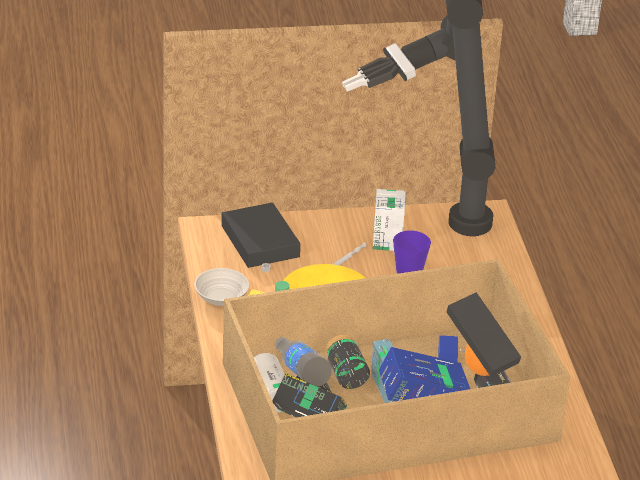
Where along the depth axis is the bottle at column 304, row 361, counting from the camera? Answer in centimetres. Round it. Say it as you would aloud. four hundred two centimetres
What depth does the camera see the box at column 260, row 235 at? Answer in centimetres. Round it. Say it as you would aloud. four hundred sixty-one centimetres
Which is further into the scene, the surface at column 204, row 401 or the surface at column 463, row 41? the surface at column 204, row 401
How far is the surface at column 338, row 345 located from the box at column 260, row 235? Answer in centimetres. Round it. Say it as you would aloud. forty-six centimetres
